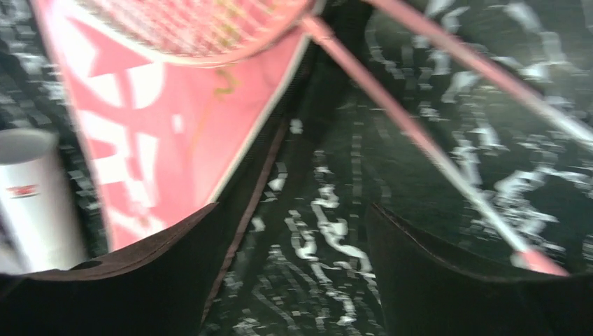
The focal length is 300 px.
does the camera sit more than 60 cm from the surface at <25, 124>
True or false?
False
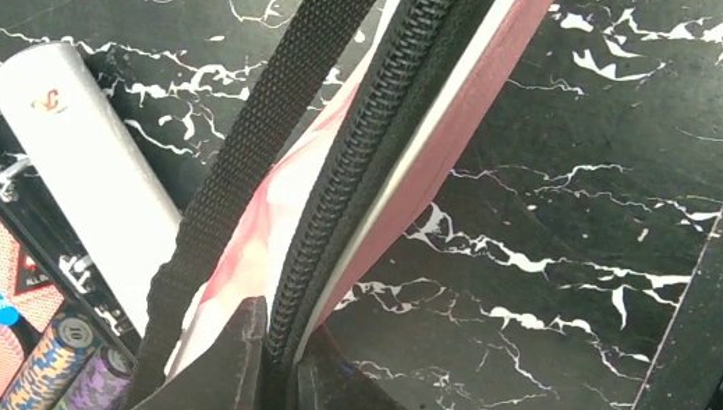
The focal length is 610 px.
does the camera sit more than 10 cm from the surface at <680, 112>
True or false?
True
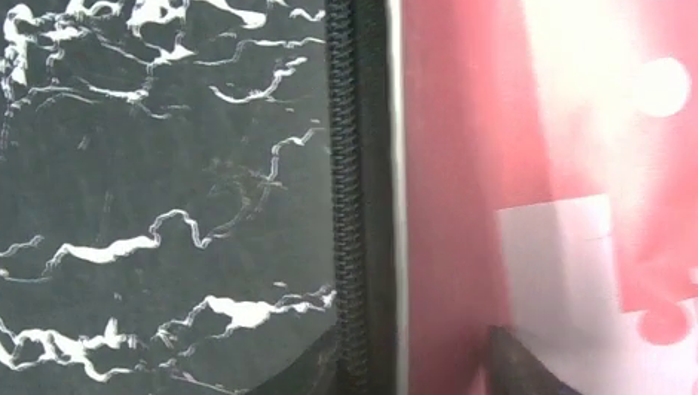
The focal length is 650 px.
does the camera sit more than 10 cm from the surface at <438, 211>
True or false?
True
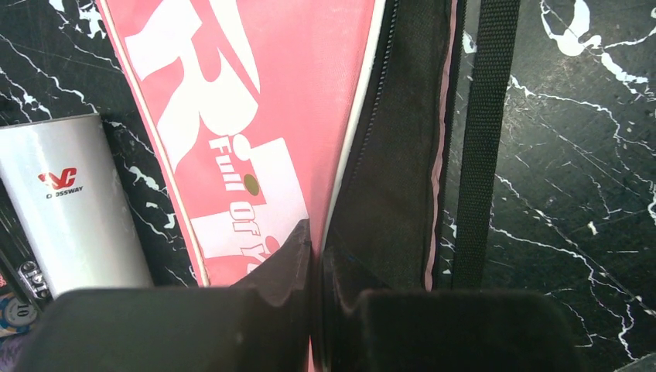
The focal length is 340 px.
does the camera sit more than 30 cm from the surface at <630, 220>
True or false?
False
